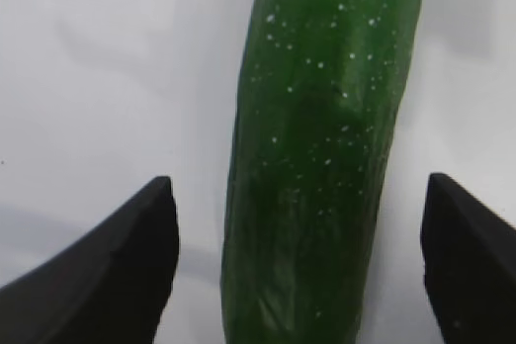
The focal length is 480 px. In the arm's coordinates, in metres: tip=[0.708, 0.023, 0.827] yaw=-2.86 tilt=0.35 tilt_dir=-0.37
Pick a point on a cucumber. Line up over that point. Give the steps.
Cucumber: at (324, 134)
Going straight down, the gripper lands at: (298, 205)
Offset right in the picture ≈ 0.006 m
Offset up in the picture ≈ 0.018 m
Picture right, in the arm's axes = (cos(yaw), sin(yaw)) = (cos(-2.86), sin(-2.86)) = (-0.961, -0.278)
Picture up, in the arm's axes = (-sin(yaw), cos(yaw)) = (0.278, -0.961)
Move = offset right × picture right + offset up × picture up = 0.006 × (-0.961, -0.278) + 0.018 × (0.278, -0.961) = (-0.001, -0.019) m
New position = tip + move = (0.708, 0.023) + (-0.001, -0.019) = (0.707, 0.004) m
Distance to move = √((-0.001)² + (-0.019)²) = 0.019 m
Already lined up (within 0.02 m)? 0.019 < 0.02, so yes
